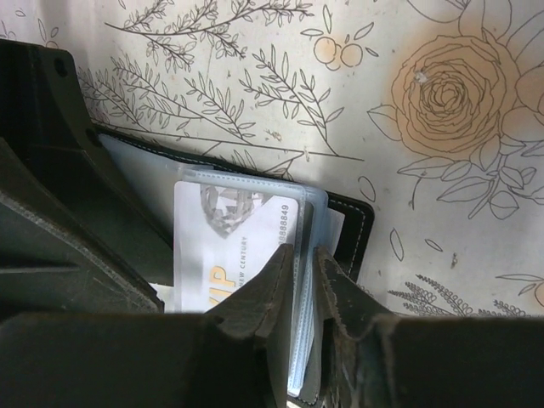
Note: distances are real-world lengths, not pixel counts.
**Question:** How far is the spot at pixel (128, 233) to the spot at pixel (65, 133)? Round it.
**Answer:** About 2 inches

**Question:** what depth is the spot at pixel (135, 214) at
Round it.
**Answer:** About 7 inches

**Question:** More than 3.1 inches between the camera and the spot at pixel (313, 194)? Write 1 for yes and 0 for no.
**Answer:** 1

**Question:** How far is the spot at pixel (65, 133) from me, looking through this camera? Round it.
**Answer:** About 7 inches

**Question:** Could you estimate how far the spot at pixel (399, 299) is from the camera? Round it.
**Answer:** About 6 inches

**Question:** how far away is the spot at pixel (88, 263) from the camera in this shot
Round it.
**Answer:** About 5 inches

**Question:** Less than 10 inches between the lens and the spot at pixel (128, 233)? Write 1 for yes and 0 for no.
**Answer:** 1

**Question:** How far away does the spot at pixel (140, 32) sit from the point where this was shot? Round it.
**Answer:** About 7 inches

